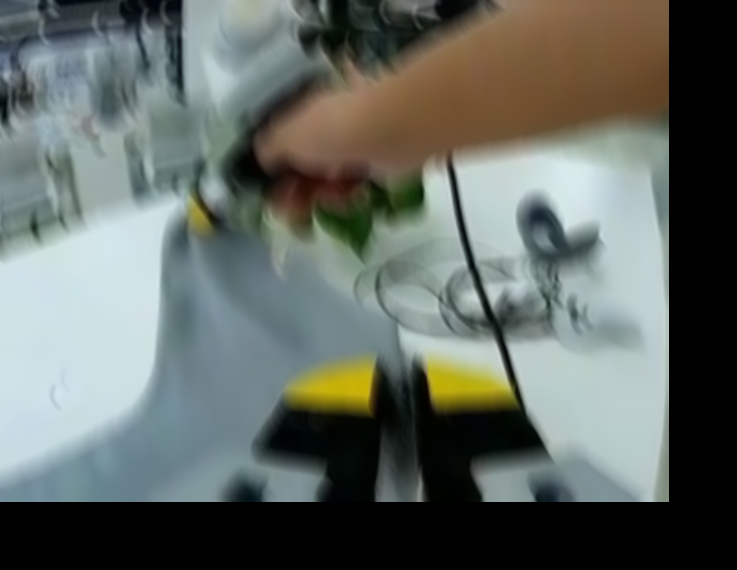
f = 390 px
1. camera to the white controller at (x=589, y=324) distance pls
About 16.8 inches from the camera.
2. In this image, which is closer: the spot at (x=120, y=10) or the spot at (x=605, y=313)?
Pretty sure it's the spot at (x=605, y=313).
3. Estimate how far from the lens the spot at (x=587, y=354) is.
16.5 inches or so.
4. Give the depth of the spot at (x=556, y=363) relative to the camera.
About 16.5 inches.
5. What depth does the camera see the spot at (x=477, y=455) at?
The camera is 2.7 inches from the spot at (x=477, y=455).
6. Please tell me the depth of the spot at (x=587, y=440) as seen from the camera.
It's about 12.1 inches away.
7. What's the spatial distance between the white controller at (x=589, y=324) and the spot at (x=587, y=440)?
Best guess: 7.0 inches.
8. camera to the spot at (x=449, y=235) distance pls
That's 30.3 inches.
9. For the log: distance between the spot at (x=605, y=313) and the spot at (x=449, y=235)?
Close to 15.3 inches.
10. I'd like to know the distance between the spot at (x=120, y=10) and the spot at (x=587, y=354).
268.7 inches
